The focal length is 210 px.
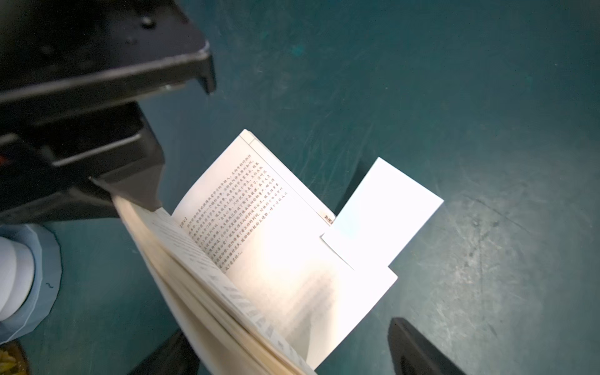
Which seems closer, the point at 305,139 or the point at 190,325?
the point at 190,325

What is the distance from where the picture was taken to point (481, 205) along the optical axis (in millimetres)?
154

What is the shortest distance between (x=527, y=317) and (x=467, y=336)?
0.038 m

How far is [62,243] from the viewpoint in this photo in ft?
0.846

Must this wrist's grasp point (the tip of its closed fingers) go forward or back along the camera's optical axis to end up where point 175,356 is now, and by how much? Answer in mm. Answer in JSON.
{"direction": "back", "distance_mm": 23}

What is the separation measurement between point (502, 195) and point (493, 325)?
0.085 meters

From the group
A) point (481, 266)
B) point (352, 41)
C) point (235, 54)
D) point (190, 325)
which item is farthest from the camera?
point (235, 54)

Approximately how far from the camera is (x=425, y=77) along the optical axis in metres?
0.176

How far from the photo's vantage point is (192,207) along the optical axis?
8.39 inches

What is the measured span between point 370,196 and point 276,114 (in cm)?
11.6

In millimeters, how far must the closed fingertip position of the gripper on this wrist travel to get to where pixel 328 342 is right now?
94

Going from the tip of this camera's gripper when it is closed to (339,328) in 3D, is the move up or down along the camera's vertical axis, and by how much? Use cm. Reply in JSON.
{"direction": "down", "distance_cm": 4.8}

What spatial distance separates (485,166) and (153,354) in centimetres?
21.9

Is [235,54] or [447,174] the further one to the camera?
[235,54]

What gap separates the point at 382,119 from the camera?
0.591ft

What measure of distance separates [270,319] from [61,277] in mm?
260

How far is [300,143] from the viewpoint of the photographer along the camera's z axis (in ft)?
0.644

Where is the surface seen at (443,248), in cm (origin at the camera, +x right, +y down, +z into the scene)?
(10.9, 3.8, 15.6)

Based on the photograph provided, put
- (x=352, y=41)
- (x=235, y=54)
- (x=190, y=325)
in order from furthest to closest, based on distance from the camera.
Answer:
(x=235, y=54) > (x=352, y=41) > (x=190, y=325)

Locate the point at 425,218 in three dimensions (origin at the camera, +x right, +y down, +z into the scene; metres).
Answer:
(0.097, 0.017, 0.158)

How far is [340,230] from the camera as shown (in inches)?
6.80

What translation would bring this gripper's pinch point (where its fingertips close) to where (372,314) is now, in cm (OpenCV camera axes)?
(5.8, 3.7, 6.6)

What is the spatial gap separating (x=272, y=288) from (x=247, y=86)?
7.38 inches

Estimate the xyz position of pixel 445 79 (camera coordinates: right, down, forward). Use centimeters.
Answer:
(12.2, -8.8, 17.2)

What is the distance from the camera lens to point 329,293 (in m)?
0.169

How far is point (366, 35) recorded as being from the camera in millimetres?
195

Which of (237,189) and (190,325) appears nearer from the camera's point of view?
(190,325)
